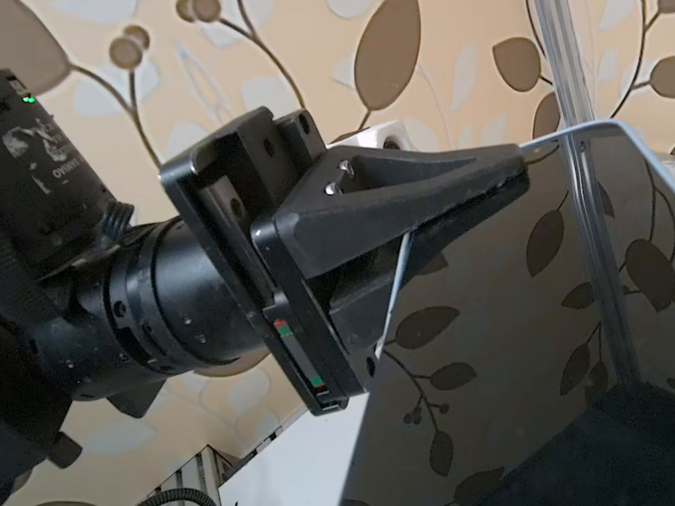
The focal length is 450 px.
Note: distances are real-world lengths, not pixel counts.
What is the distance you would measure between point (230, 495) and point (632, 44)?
74.6 cm

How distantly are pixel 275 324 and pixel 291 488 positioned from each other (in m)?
0.408

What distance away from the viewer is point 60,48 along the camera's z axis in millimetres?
490

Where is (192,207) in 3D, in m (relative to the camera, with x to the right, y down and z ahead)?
(-0.041, -0.012, 0.146)

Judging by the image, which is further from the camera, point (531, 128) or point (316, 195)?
point (531, 128)

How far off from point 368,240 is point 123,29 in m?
0.462

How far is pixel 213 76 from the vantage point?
0.536m

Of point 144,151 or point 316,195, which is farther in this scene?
point 144,151

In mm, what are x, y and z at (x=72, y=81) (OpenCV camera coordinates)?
(-246, -152, 498)

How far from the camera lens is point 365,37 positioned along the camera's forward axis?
577 mm

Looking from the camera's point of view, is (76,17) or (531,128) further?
(531,128)

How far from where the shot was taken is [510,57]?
654mm

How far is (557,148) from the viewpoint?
14.5cm

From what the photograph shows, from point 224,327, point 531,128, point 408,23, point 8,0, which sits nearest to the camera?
point 224,327

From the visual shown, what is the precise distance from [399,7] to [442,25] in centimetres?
6.7

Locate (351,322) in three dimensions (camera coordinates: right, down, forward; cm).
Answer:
(0.6, 2.2, 15.3)

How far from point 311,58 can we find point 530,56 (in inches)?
13.56

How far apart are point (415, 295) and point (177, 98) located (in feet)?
1.577

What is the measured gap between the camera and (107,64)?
503mm

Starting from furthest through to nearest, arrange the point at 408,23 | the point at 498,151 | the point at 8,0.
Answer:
1. the point at 408,23
2. the point at 8,0
3. the point at 498,151

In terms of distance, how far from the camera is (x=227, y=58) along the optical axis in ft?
1.756

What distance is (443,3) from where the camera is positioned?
0.600m

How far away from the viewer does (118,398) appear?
21.3cm
